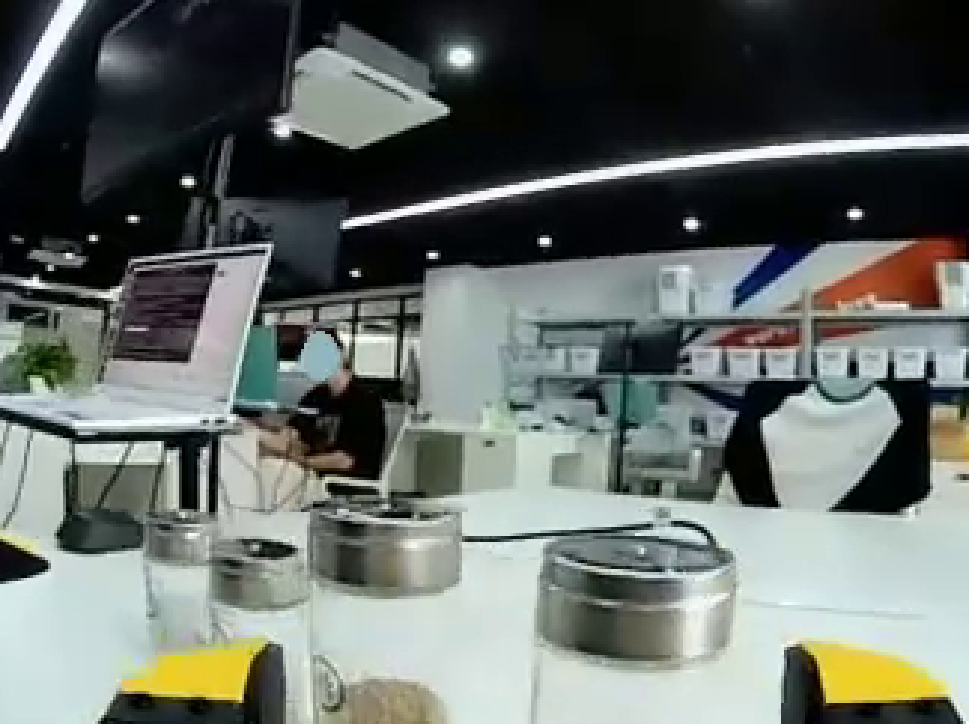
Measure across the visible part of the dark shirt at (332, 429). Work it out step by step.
Actual size ≈ 35.1 cm
Endpoints: (299, 429), (383, 429)
Size in the image = 383 − 299 = 84 px
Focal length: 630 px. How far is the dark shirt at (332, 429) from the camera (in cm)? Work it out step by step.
Depth = focal length × actual size / size in the image = 630 × 35.1 / 84 = 263.2 cm
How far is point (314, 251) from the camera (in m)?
2.034
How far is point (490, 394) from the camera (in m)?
5.856
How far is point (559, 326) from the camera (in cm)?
569.9
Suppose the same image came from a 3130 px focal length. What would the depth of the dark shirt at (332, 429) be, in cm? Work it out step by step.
Depth = focal length × actual size / size in the image = 3130 × 35.1 / 84 = 1307.9 cm
